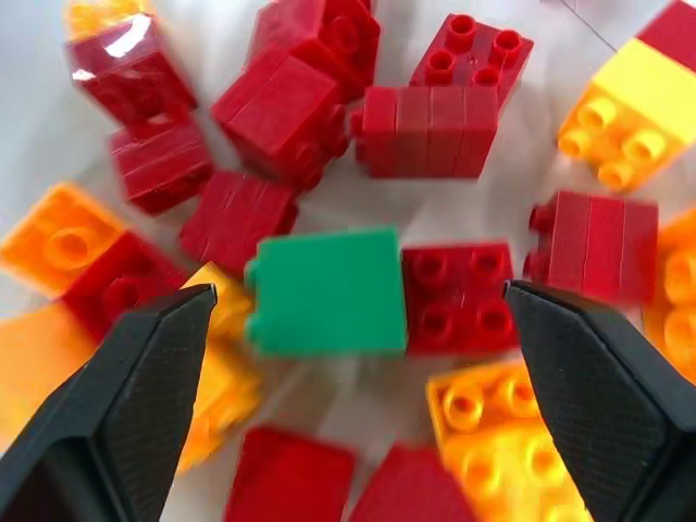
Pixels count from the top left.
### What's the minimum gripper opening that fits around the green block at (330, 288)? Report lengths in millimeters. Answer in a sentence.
The width of the green block at (330, 288) is 37 mm.

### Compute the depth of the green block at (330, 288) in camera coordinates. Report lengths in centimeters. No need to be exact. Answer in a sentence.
In camera coordinates, the green block at (330, 288) has a depth of 11 cm.

